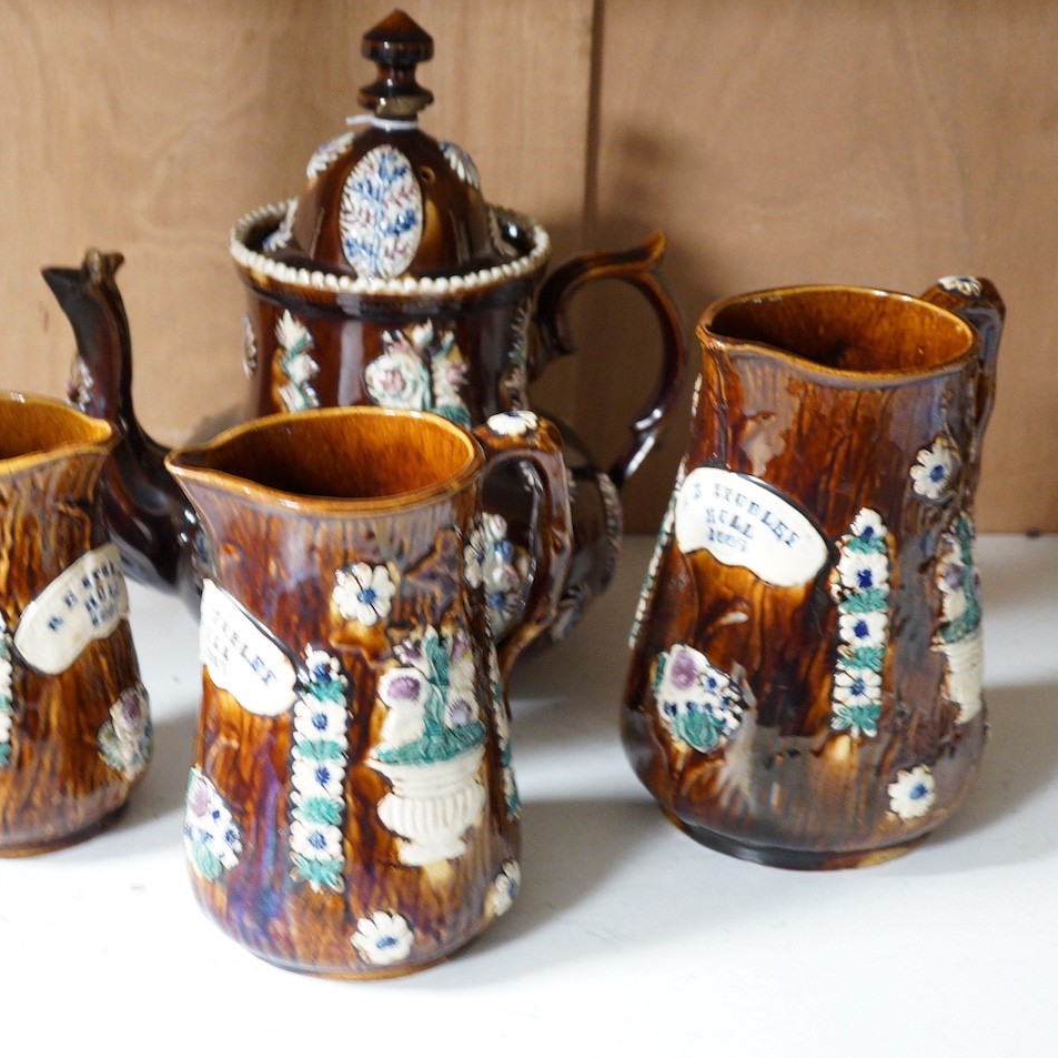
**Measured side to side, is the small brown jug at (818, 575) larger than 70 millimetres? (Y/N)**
Y

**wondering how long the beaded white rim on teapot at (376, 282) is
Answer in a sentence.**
Lengthwise, the beaded white rim on teapot at (376, 282) comes in at around 142 millimetres.

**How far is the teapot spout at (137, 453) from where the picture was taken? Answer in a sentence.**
In camera coordinates, the teapot spout at (137, 453) has a depth of 1099 millimetres.

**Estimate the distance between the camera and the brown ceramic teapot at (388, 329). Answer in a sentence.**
From the lens, the brown ceramic teapot at (388, 329) is about 1072 millimetres away.

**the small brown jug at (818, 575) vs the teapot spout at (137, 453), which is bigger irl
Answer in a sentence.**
Of the small brown jug at (818, 575) and the teapot spout at (137, 453), the object with the longer maximum extent is the small brown jug.

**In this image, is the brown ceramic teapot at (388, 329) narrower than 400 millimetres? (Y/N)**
Y

